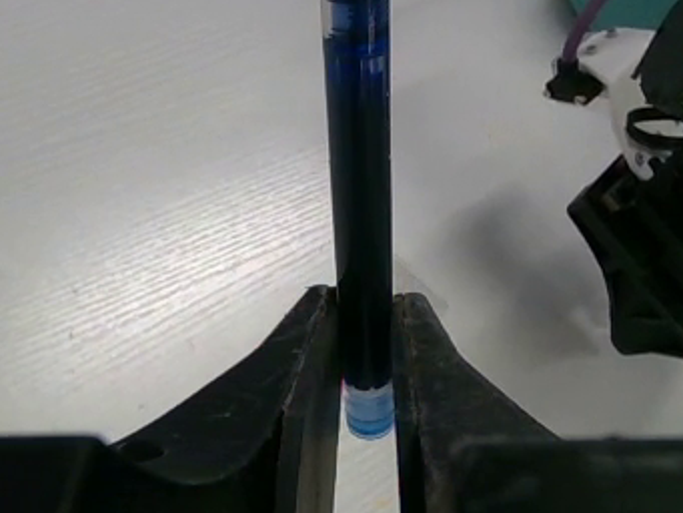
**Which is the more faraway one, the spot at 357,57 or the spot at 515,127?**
spot at 515,127

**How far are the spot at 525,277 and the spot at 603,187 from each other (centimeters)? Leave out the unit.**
10.5

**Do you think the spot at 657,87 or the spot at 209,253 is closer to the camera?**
spot at 657,87

